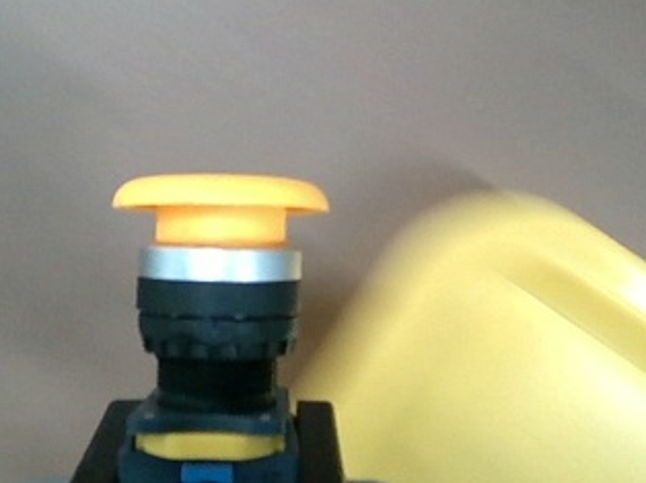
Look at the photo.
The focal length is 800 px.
How much more remote from the camera is the spot at [566, 17] than the orange-yellow-capped push button at [219, 280]? Reply in plain English.
=> It's 4.5 inches deeper.
